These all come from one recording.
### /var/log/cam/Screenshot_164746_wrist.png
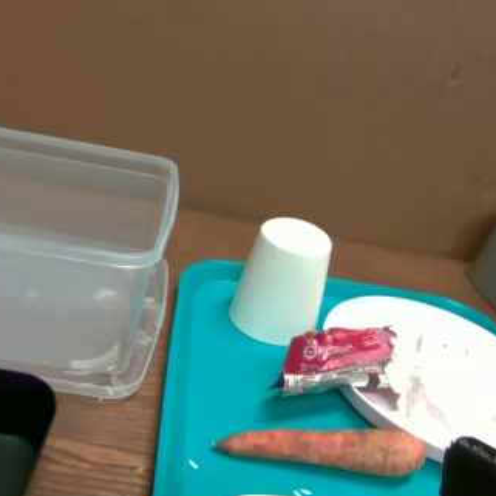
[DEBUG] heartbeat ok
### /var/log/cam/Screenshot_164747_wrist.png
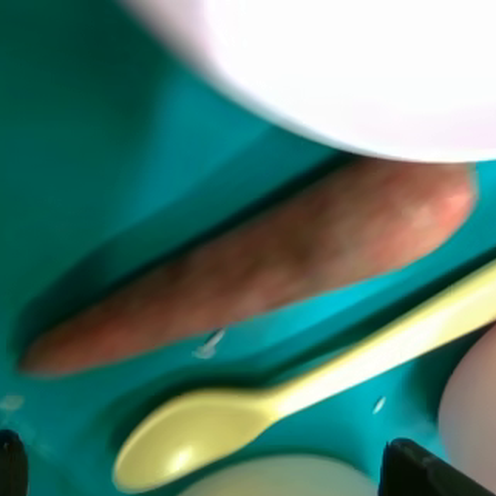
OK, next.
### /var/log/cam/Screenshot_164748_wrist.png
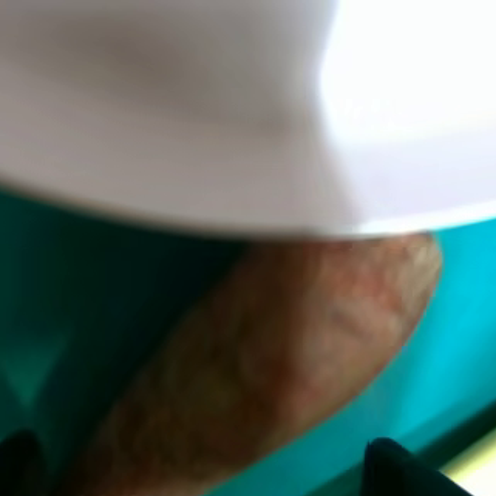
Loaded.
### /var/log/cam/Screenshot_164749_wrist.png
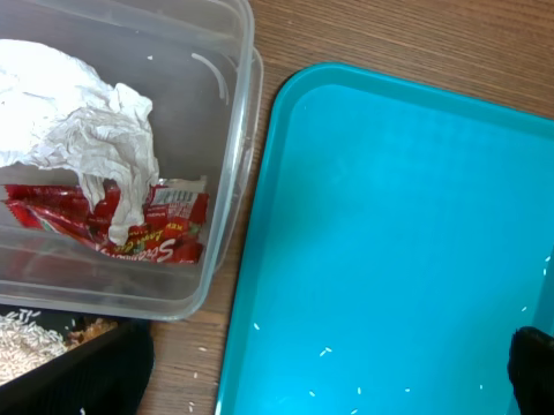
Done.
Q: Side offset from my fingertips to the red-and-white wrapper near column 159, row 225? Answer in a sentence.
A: I need to move sideways to line up with the red-and-white wrapper near column 159, row 225, and the move is 11.9 centimetres to the left.
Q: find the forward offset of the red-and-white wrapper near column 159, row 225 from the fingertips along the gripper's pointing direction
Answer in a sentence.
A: The remaining forward travel before the fingers are even with the red-and-white wrapper near column 159, row 225 is 15.6 centimetres.
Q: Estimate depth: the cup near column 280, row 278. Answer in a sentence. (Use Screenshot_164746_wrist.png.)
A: The distance between the lens and the cup near column 280, row 278 is 38.0 centimetres.
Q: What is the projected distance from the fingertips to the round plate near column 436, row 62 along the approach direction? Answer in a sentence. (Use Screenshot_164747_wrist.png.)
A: The forward offset of the round plate near column 436, row 62 from the gripper's fingertips along the gripper's pointing direction is 4.4 centimetres.
